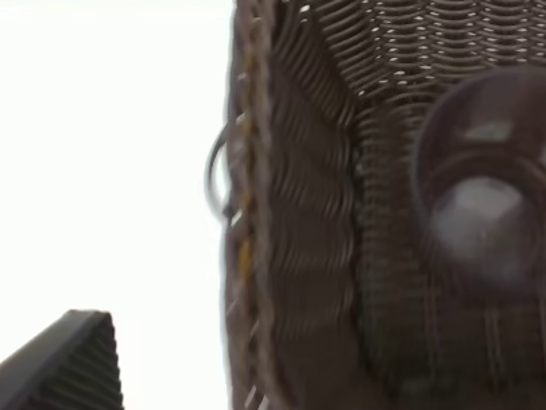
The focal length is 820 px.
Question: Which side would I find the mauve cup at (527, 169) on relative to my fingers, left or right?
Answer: right

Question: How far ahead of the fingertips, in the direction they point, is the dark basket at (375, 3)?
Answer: 19.7cm

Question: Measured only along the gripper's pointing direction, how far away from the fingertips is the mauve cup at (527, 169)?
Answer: 18.6cm

